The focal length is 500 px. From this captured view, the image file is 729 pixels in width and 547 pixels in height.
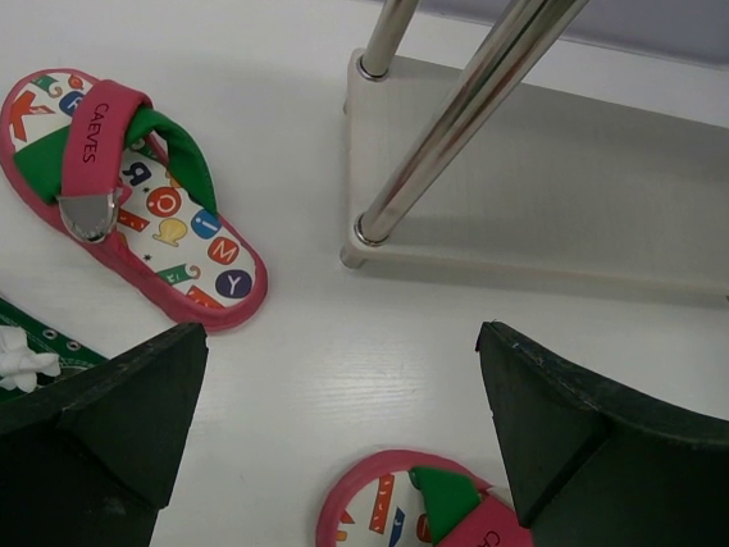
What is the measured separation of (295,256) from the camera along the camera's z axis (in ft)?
1.456

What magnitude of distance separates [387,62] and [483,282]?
0.730 feet

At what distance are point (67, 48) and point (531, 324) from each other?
500mm

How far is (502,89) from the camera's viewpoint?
0.229 m

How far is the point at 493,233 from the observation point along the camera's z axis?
434mm

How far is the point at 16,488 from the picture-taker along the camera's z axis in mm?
69

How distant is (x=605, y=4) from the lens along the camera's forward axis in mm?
602

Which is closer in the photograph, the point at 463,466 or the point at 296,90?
the point at 463,466

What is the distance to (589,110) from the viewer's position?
20.50 inches

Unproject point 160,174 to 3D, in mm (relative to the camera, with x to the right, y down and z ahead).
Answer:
(-162, -78, 397)

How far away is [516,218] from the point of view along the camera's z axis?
1.466 ft

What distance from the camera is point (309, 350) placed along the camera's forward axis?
0.422 m

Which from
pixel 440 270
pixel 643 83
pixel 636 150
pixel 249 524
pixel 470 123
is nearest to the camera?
pixel 470 123

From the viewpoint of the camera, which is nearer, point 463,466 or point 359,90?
point 463,466

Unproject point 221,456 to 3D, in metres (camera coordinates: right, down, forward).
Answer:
(-0.109, 0.139, 0.377)

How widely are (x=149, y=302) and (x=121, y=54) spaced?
0.783 ft

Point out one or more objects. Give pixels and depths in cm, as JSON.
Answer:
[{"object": "shelf leg", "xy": [460, 117], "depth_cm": 25.0}]

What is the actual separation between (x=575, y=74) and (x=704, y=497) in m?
0.672
